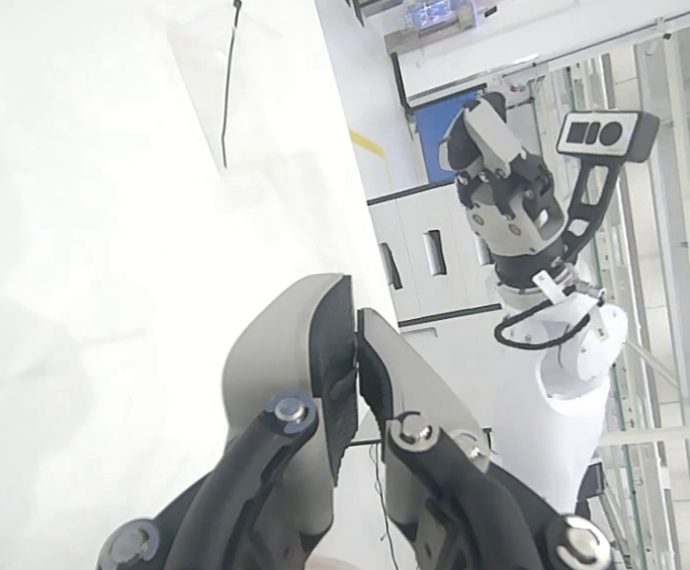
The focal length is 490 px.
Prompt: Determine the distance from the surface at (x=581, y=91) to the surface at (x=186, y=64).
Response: 5.585 m.

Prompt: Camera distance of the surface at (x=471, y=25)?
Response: 3.804 m.

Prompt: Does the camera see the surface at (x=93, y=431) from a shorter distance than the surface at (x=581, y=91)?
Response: Yes.

